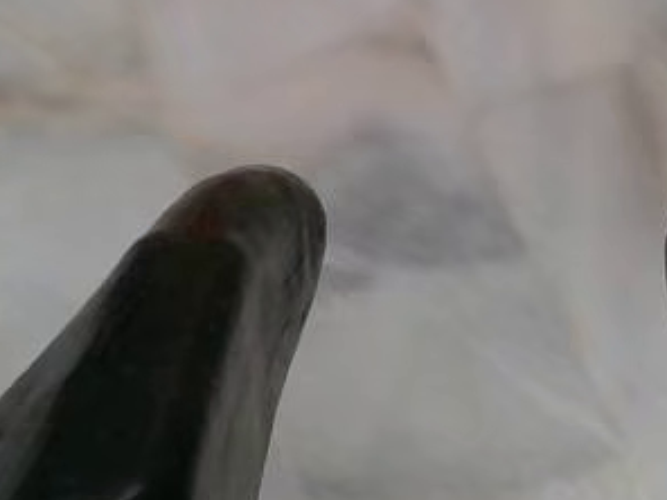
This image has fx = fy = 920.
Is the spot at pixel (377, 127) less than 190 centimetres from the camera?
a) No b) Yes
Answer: b
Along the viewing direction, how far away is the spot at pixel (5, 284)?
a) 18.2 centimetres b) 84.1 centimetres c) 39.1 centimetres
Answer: b
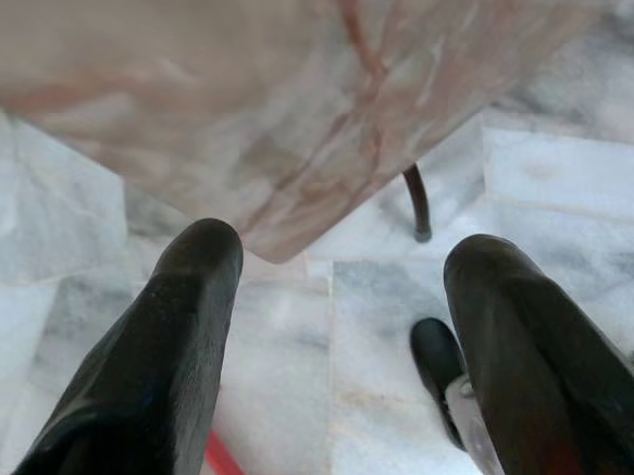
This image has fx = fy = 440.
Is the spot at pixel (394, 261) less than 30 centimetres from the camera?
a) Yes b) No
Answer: b
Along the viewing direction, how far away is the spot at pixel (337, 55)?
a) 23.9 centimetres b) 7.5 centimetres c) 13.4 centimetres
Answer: a
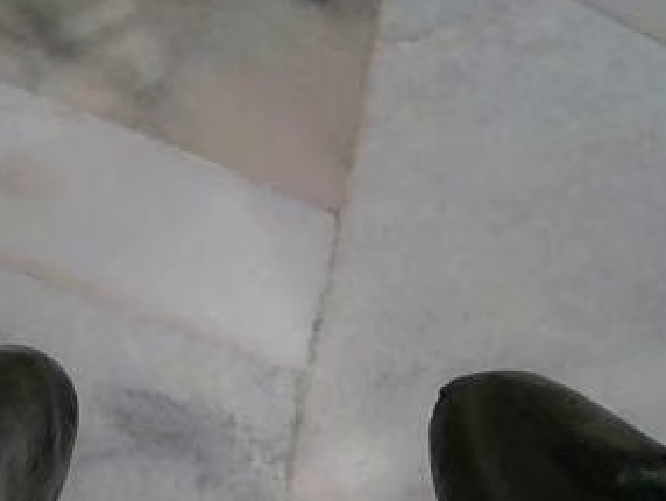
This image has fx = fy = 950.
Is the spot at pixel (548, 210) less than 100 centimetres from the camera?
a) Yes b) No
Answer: a
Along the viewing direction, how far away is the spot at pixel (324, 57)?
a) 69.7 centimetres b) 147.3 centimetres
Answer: a
